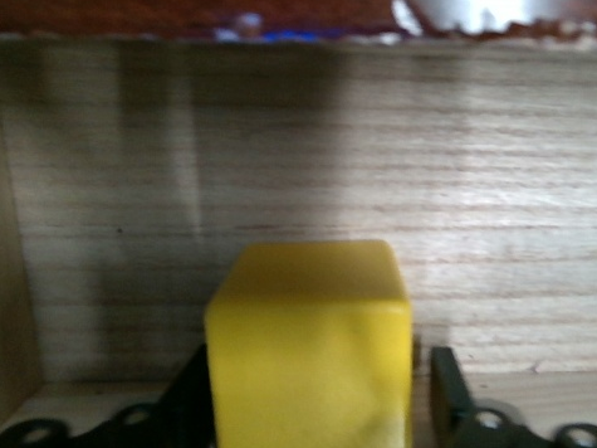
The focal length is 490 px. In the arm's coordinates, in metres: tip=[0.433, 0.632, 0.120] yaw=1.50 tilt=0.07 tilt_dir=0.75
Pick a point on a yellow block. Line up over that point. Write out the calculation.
Yellow block: at (311, 385)
Spot straight below the gripper: (330, 369)
Gap right in the picture ≈ -0.003 m
Gap up in the picture ≈ 0.020 m (measured parallel to the ground, though from here the point appears below the landing spot)
Picture right, in the arm's axes = (cos(yaw), sin(yaw)) = (cos(1.50), sin(1.50)) = (0.071, 0.997)
Picture up, in the arm's axes = (-sin(yaw), cos(yaw)) = (-0.997, 0.071)
Move = gap right · picture right + gap up · picture up = -0.003 · (0.071, 0.997) + 0.020 · (-0.997, 0.071) = (-0.020, -0.002) m
New position = tip + move = (0.433, 0.632) + (-0.020, -0.002) = (0.413, 0.630) m
Distance to move = √((-0.020)² + (-0.002)²) = 0.02010 m
Lined up before moving (within 0.02 m)? 0.02010 ≥ 0.02, so no
